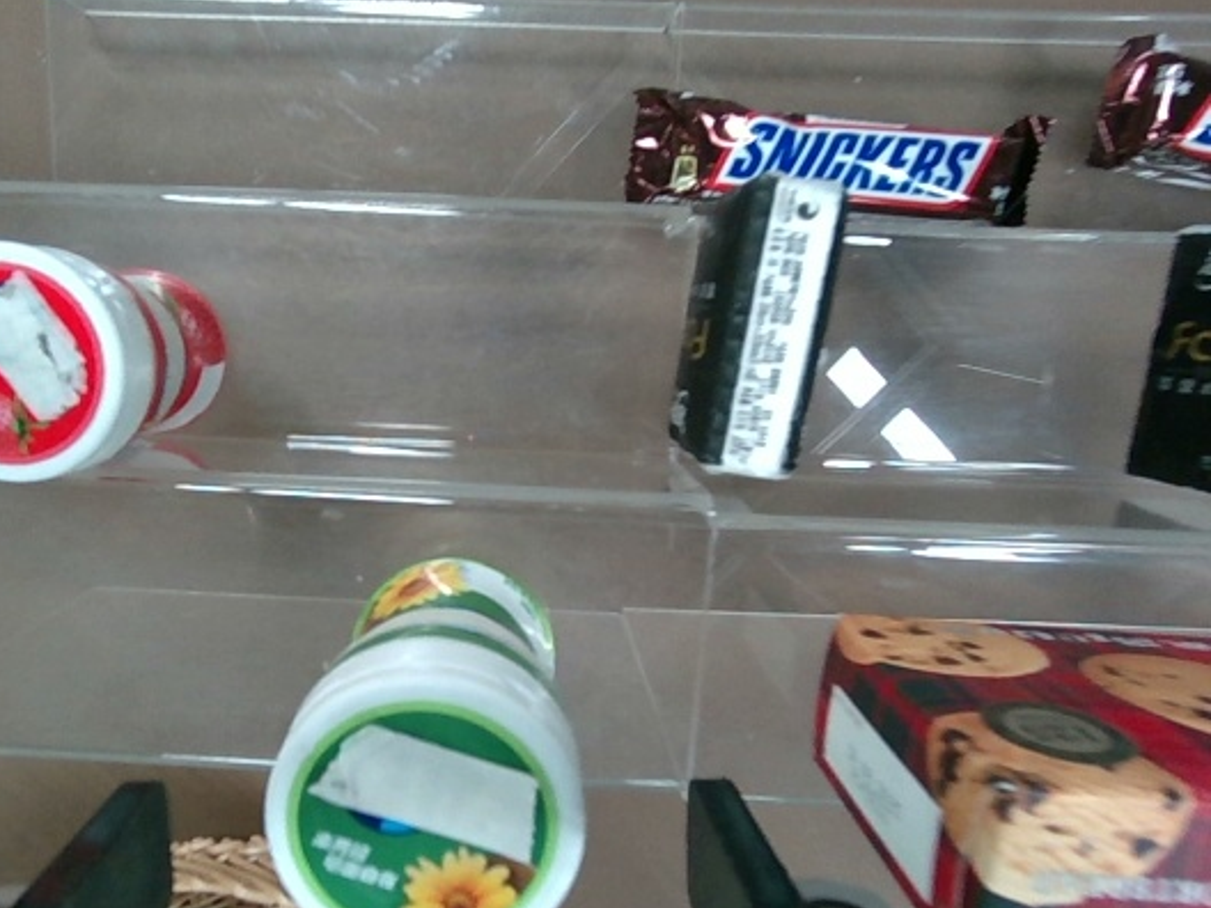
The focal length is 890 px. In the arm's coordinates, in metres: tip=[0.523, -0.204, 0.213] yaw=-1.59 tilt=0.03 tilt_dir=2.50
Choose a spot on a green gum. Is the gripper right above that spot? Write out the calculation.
Green gum: pixel (427, 796)
Going straight down, the gripper lands at: (432, 790)
Error right in the picture: about 0.000 m
Error up in the picture: about 0.002 m
Picture right, in the arm's axes = (cos(yaw), sin(yaw)) = (cos(-1.59), sin(-1.59)) = (-0.019, -1.000)
Picture up, in the arm's axes = (-sin(yaw), cos(yaw)) = (1.000, -0.019)
Move = error right * picture right + error up * picture up = 0.000 * (-0.019, -1.000) + 0.002 * (1.000, -0.019) = (0.002, 0.000) m
New position = tip + move = (0.523, -0.204) + (0.002, 0.000) = (0.525, -0.204) m
Distance to move = sqrt(0.002^2 + 0.000^2) = 0.002 m
Lined up (within 0.02 m)? 0.002 < 0.02, so yes
